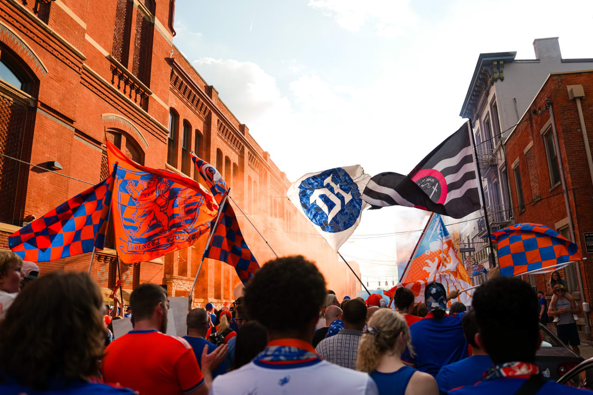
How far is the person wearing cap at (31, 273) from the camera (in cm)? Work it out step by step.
Edges: (23, 261), (23, 287)
Real size ≈ 26.4 cm
Size in the image = 287 - 261 = 26 px
Focal length ≈ 440 px
Depth = focal length · real size / size in the image = 440 · 26.4 / 26 = 446.8 cm
